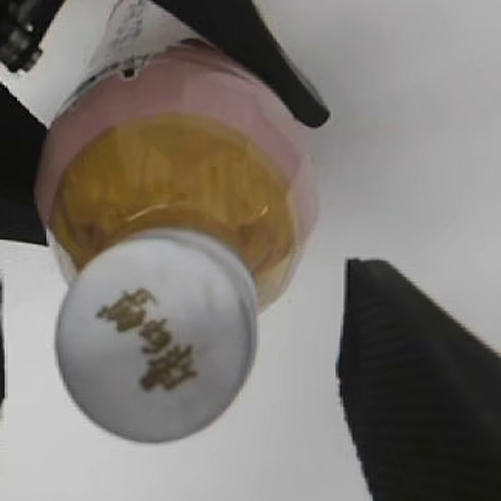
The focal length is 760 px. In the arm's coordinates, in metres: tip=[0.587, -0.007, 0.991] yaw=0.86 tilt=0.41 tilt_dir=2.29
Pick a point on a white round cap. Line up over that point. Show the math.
White round cap: at (158, 316)
Spot straight below the gripper: (177, 322)
Error right in the image ≈ -0.003 m
Error up in the image ≈ 0.002 m
Image right, in the arm's axes = (cos(yaw), sin(yaw)) = (cos(0.86), sin(0.86)) = (0.652, 0.758)
Image up, in the arm's axes = (-sin(yaw), cos(yaw)) = (-0.758, 0.652)
Move = error right * image right + error up * image up = -0.003 * (0.652, 0.758) + 0.002 * (-0.758, 0.652) = (-0.003, -0.001) m
Target = tip + move = (0.587, -0.007) + (-0.003, -0.001) = (0.584, -0.008) m
Distance to move = sqrt((-0.003)^2 + (-0.001)^2) = 0.003 m
Lined up before moving (within 0.02 m)? 0.003 < 0.02, so yes
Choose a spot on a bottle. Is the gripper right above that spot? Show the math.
Bottle: at (175, 183)
Spot straight below the gripper: (177, 322)
Error right in the image ≈ 0.003 m
Error up in the image ≈ 0.021 m
Image right, in the arm's axes = (cos(yaw), sin(yaw)) = (cos(0.86), sin(0.86)) = (0.652, 0.758)
Image up, in the arm's axes = (-sin(yaw), cos(yaw)) = (-0.758, 0.652)
Move = error right * image right + error up * image up = 0.003 * (0.652, 0.758) + 0.021 * (-0.758, 0.652) = (-0.014, 0.016) m
Target = tip + move = (0.587, -0.007) + (-0.014, 0.016) = (0.573, 0.009) m
Distance to move = sqrt((-0.014)^2 + 0.016^2) = 0.021 m
Lined up (within 0.02 m)? 0.021 >= 0.02, so no
